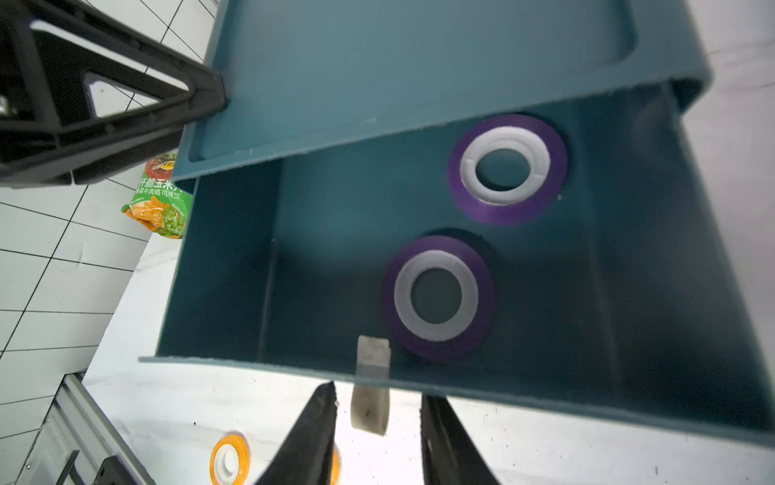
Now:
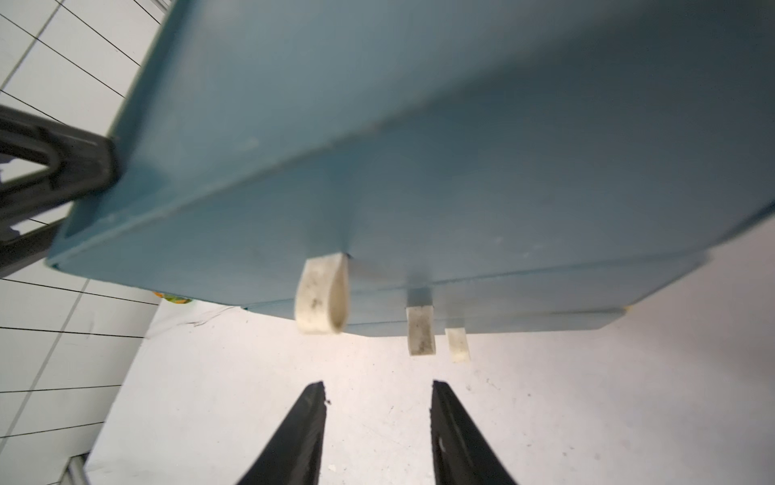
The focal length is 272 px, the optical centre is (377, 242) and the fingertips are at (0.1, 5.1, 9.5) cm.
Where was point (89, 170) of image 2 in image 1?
[211, 97]
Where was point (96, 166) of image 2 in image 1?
[215, 95]
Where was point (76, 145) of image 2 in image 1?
[203, 77]
